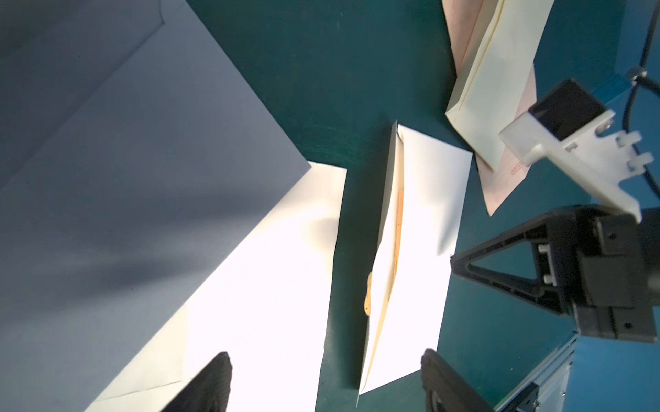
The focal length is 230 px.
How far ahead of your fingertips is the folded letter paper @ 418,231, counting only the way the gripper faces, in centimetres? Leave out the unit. 12.7
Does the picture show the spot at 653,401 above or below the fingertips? below
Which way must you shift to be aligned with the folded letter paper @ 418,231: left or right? right
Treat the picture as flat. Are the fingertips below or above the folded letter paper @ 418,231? below
